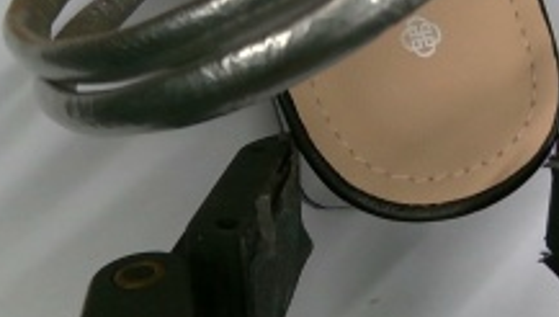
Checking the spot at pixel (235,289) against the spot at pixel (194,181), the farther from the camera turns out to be the spot at pixel (194,181).
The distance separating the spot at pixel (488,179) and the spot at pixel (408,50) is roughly 1 in.
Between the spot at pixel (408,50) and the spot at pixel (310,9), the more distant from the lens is the spot at pixel (408,50).
